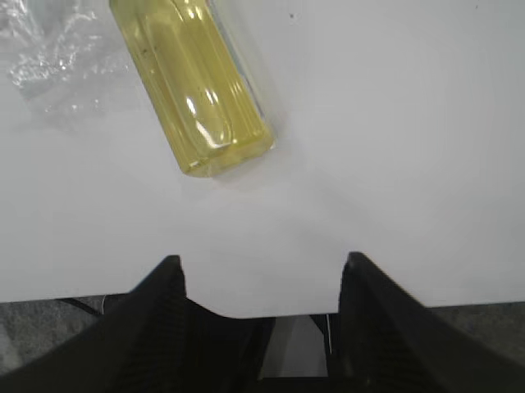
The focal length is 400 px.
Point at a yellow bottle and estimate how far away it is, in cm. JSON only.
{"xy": [216, 128], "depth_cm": 24.2}
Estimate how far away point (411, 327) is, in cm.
7.9
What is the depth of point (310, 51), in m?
0.290
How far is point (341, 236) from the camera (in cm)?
28.5
